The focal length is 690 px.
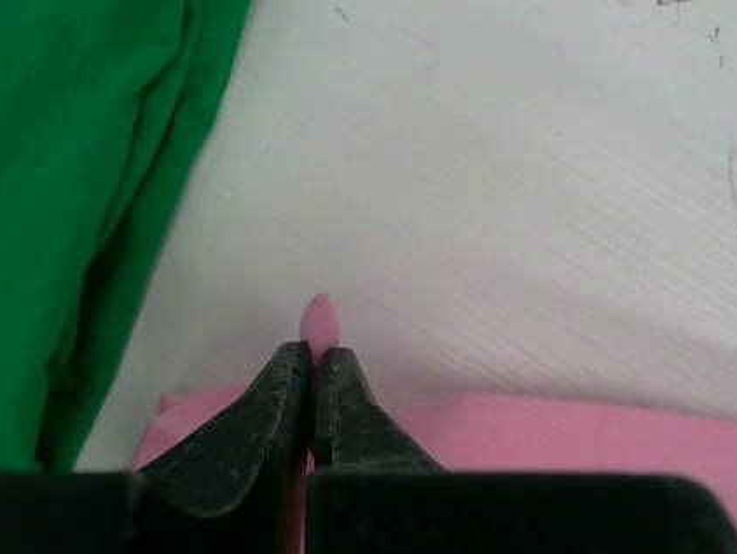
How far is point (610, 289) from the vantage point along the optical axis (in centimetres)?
23.1

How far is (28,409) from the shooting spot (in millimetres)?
190

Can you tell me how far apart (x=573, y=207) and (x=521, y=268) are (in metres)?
0.028

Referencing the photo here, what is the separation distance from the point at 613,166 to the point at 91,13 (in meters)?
0.176

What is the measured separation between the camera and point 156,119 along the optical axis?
0.718 ft

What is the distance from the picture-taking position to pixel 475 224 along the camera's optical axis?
237mm

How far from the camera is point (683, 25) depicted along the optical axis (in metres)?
0.246

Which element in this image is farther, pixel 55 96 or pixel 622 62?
pixel 622 62

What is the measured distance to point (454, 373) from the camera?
22.8 cm

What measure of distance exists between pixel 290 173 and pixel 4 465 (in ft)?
0.423

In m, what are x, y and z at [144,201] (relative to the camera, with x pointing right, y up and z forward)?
(-0.075, 0.025, 0.225)

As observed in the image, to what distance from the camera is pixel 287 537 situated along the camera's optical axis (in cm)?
10.0

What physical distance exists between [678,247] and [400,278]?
9.4 cm

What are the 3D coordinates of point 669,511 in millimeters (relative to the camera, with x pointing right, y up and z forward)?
(15, -12, 34)

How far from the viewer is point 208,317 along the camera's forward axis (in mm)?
234

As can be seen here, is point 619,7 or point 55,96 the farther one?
point 619,7

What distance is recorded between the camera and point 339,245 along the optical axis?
23.7 cm

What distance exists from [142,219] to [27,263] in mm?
40

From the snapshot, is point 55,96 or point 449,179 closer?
point 55,96

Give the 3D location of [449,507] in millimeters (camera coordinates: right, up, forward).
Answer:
(4, -11, 34)

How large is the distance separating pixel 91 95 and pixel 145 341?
83 mm
